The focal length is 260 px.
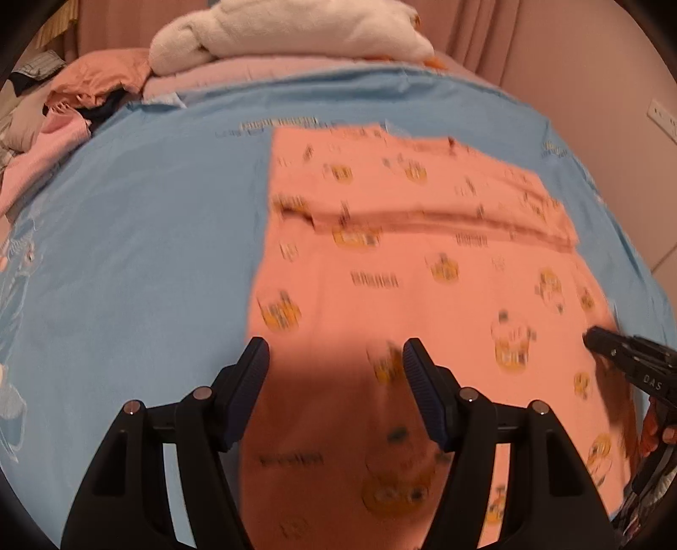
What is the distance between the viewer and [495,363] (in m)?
0.137

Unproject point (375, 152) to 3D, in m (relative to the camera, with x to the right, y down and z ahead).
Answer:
(0.039, -0.134, 0.256)

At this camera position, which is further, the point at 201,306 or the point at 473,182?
the point at 473,182

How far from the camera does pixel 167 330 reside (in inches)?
5.12

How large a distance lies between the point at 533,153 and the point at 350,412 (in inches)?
22.72

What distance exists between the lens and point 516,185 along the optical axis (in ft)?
0.893

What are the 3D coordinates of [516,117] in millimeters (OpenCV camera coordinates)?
(405, -364, 407)

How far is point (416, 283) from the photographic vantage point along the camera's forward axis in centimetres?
16.7

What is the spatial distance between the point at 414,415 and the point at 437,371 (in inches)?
2.00

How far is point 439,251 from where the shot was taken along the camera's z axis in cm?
18.7

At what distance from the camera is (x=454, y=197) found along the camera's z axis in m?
0.223

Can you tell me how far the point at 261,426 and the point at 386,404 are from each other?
0.209 feet

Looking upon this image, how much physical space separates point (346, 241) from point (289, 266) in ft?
0.148

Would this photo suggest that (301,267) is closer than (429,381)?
No

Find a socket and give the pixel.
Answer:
(664,118)

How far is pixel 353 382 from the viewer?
0.125 meters

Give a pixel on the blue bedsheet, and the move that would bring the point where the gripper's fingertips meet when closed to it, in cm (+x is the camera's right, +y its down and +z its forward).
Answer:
[148,237], offset (-15.8, -6.8, 4.1)

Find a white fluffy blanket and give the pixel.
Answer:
(292, 30)

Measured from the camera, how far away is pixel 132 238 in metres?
0.168

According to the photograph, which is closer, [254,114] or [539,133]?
[254,114]
